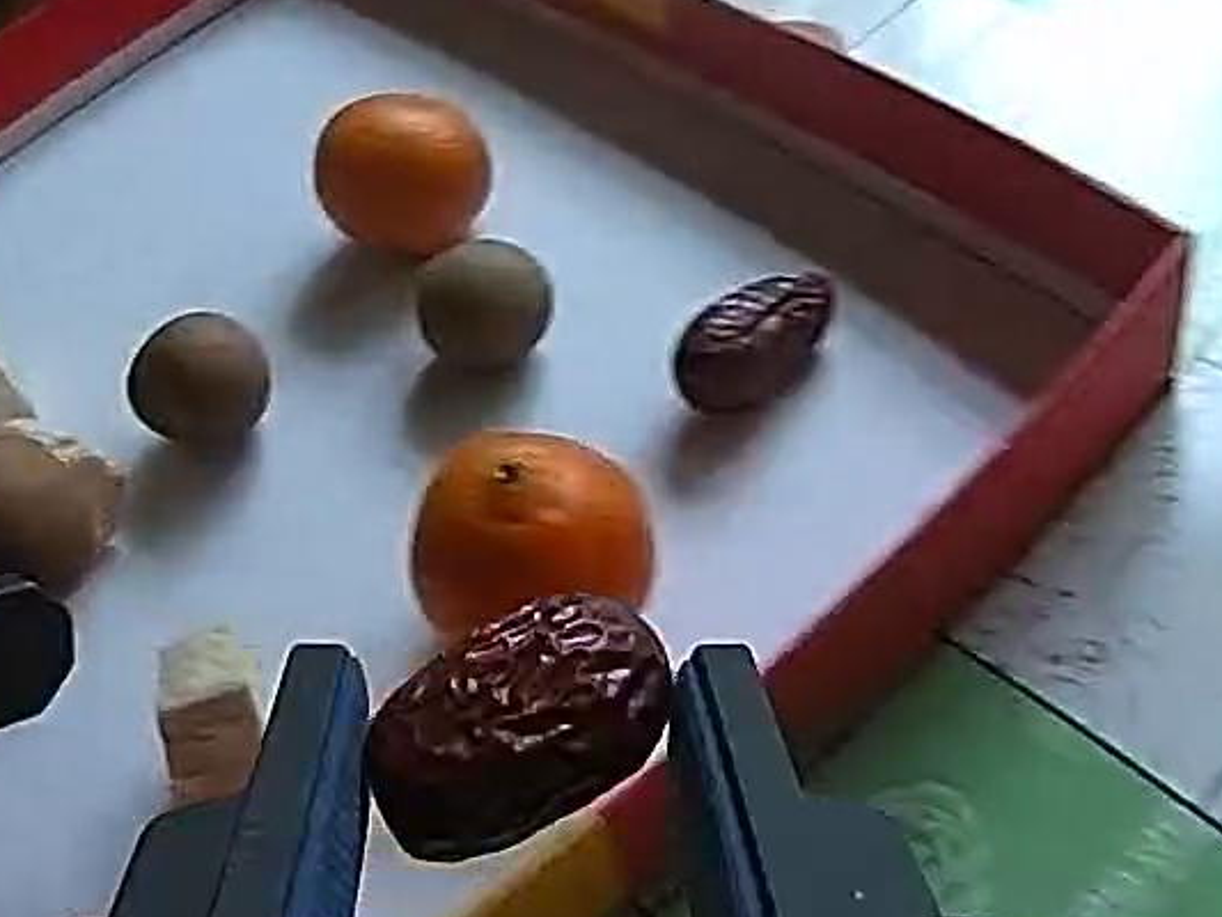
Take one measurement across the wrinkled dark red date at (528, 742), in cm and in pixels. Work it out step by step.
True size ≈ 1.7 cm
Edge pixels: (465, 637), (570, 812)
Apparent size = √((570 − 465)² + (812 − 637)²) = 204 px
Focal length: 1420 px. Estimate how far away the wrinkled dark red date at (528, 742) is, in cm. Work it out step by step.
Distance from the camera = focal length × true size / apparent size = 1420 × 1.7 / 204 = 11.8 cm
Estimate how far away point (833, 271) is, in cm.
24.7
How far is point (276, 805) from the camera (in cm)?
9.7
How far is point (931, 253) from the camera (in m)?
0.244
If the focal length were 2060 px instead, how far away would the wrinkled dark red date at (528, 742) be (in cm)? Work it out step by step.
Distance from the camera = focal length × true size / apparent size = 2060 × 1.7 / 204 = 17.2 cm
